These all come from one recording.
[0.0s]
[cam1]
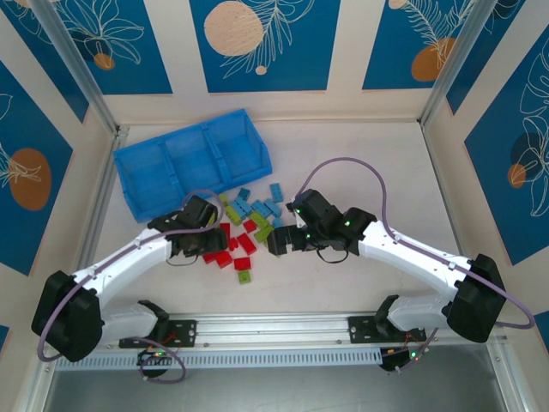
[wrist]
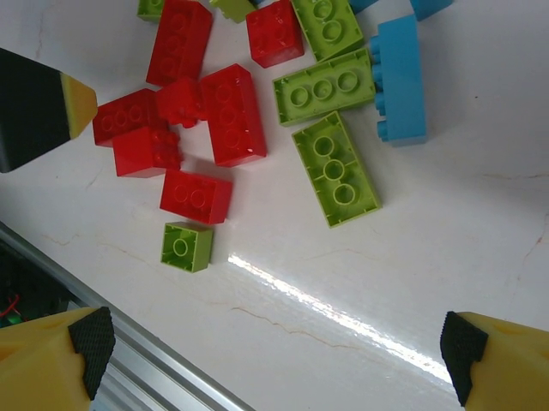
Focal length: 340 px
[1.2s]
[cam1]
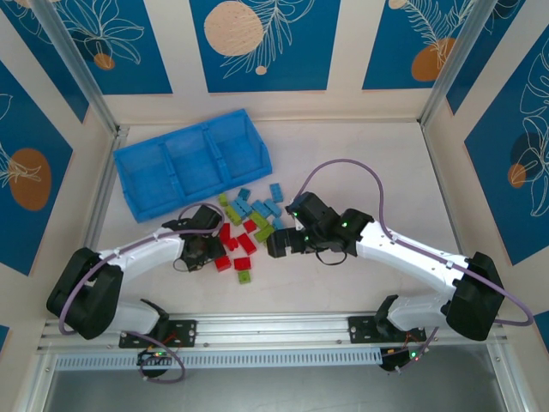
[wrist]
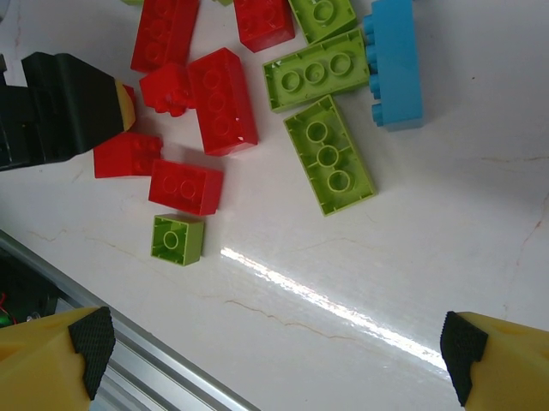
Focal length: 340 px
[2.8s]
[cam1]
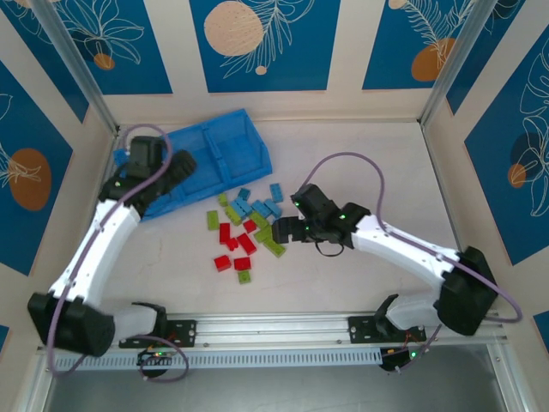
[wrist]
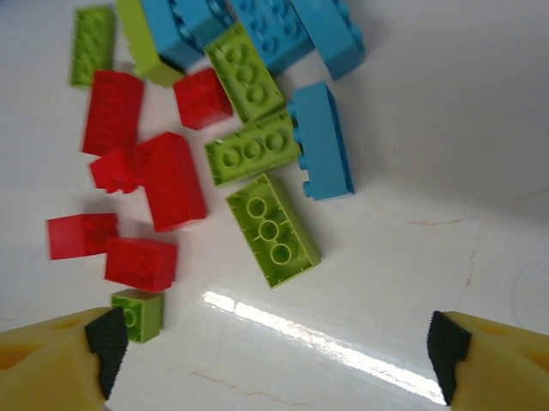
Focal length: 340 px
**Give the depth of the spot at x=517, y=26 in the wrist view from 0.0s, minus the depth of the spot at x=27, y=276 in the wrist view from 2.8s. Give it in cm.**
-13.2 cm

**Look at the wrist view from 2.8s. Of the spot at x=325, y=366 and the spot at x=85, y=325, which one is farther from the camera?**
The spot at x=325, y=366

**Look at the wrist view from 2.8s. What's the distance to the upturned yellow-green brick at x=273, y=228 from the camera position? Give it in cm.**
21.2 cm

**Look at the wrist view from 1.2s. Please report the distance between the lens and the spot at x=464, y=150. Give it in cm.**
18.6 cm

